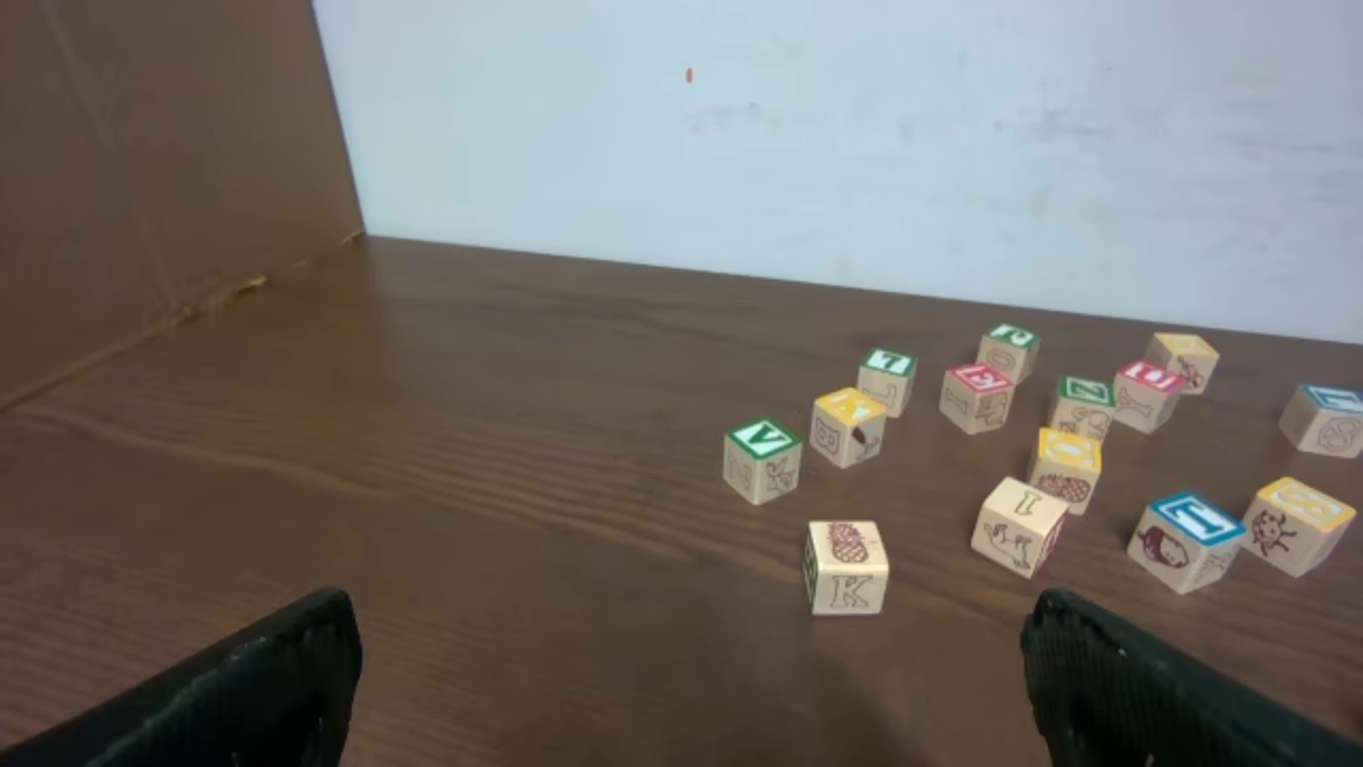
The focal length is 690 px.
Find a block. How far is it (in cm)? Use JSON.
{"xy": [1185, 542], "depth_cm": 30.5}
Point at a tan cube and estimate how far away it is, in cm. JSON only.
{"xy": [1300, 520], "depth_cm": 31.4}
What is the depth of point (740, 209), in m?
0.60
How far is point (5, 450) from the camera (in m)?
0.40
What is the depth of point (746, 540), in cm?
34.3
